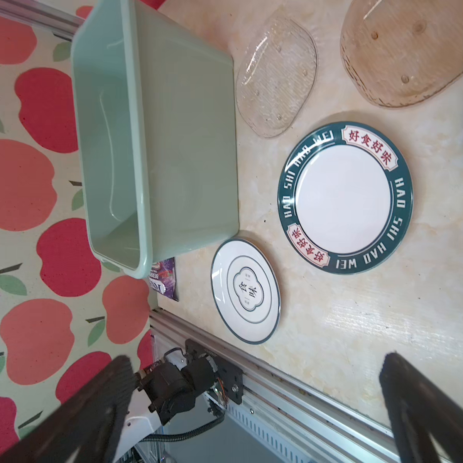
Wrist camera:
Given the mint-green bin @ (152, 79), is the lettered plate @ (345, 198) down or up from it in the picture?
Down.
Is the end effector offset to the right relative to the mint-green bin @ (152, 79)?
Yes.
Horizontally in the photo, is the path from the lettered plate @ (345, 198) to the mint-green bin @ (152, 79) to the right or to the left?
Left.
